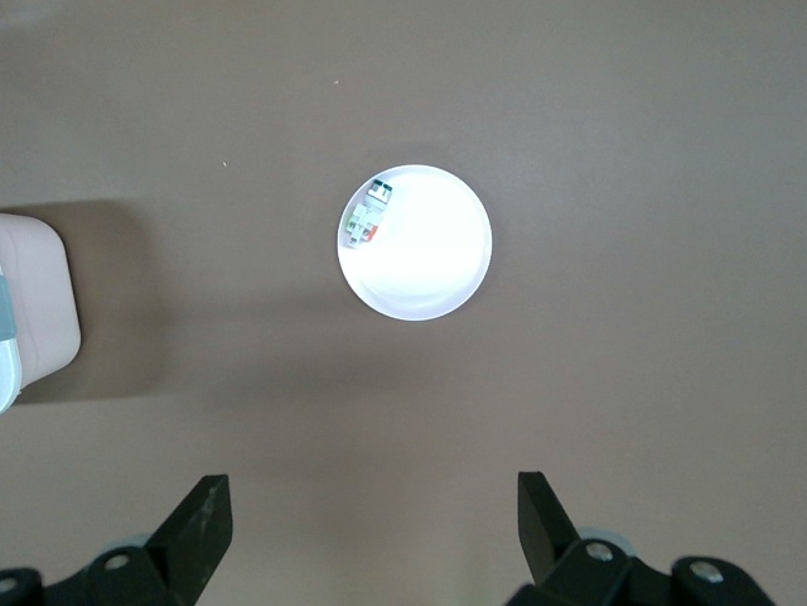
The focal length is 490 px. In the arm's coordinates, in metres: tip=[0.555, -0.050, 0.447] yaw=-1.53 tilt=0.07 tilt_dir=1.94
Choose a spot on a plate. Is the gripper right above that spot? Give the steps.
Plate: pixel (424, 261)
Going straight down, the gripper lands at: (418, 303)
Offset right in the image ≈ 0.007 m
Offset up in the image ≈ 0.051 m
Image right, in the arm's axes = (cos(yaw), sin(yaw)) = (cos(-1.53), sin(-1.53)) = (0.041, -0.999)
Image up, in the arm's axes = (-sin(yaw), cos(yaw)) = (0.999, 0.041)
Move = offset right × image right + offset up × image up = 0.007 × (0.041, -0.999) + 0.051 × (0.999, 0.041) = (0.051, -0.005) m
New position = tip + move = (0.555, -0.050) + (0.051, -0.005) = (0.606, -0.055) m
Distance to move = √(0.051² + (-0.005)²) = 0.051 m
Lined up (within 0.02 m)? 0.051 ≥ 0.02, so no
